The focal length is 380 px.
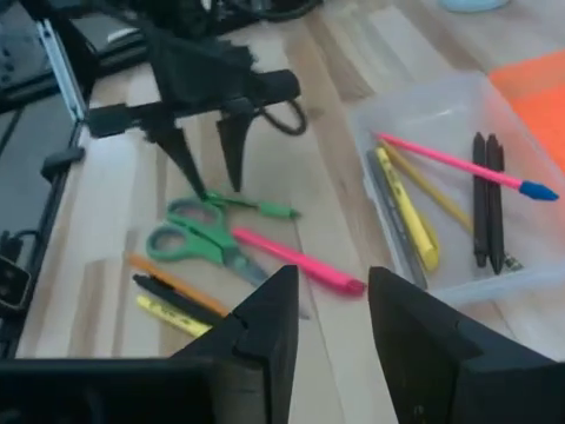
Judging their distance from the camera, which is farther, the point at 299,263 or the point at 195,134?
the point at 195,134

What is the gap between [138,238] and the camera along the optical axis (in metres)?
0.399

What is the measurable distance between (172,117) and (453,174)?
0.247 metres

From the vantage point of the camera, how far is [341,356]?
26.8 centimetres

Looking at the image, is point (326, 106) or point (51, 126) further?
point (51, 126)

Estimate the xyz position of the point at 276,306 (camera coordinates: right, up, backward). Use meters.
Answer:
(-0.001, -0.019, -0.078)

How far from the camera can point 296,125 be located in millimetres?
443

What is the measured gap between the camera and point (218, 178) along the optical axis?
423mm

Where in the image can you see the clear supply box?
(485, 200)

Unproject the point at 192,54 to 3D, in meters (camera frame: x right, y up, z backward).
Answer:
(-0.066, 0.116, -0.286)

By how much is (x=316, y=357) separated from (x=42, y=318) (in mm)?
268

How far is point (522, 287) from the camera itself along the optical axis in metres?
0.248

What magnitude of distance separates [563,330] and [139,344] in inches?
12.30

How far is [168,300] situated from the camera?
332 mm

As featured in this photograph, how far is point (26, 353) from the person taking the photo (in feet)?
1.138

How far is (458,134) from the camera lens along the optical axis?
360mm

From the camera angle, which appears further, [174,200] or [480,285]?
[174,200]

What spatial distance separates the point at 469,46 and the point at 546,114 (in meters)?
0.150
